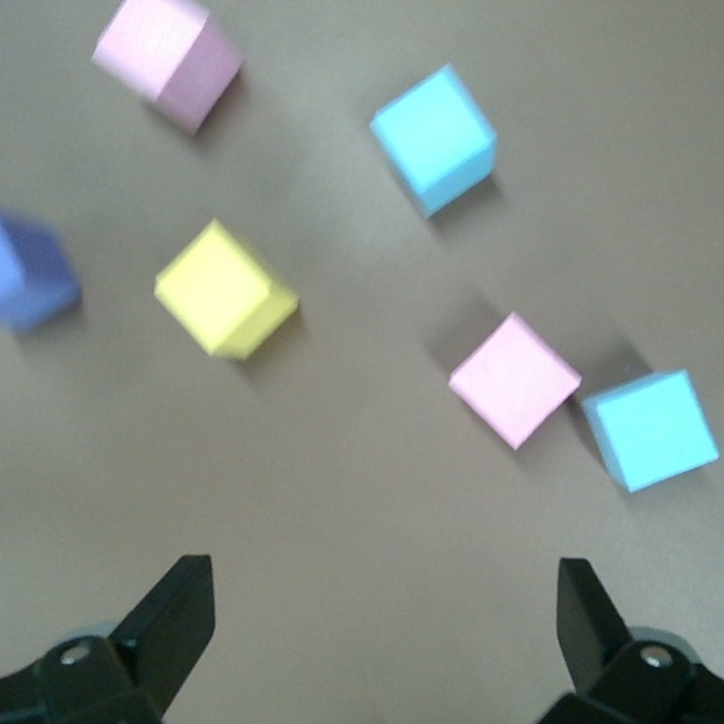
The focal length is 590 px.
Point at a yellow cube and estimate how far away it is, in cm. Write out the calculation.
Pixel: (224, 295)
Opposite edges: (182, 253), (266, 338)
Size in pixels = sqrt((266 - 182)^2 + (338 - 253)^2) = 120 px
True size: about 8.5 cm
Distance from the camera = focal length * true size / size in pixels = 590 * 8.5 / 120 = 41.8 cm
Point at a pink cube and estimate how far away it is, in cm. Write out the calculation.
Pixel: (513, 378)
Opposite edges: (480, 346), (548, 414)
Size in pixels = sqrt((548 - 480)^2 + (414 - 346)^2) = 96 px
True size: about 6.2 cm
Distance from the camera = focal length * true size / size in pixels = 590 * 6.2 / 96 = 38.1 cm
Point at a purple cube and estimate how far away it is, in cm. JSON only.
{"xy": [2, 271], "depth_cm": 41.7}
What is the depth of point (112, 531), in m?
0.469
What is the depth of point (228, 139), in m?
0.463
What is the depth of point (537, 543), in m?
0.436
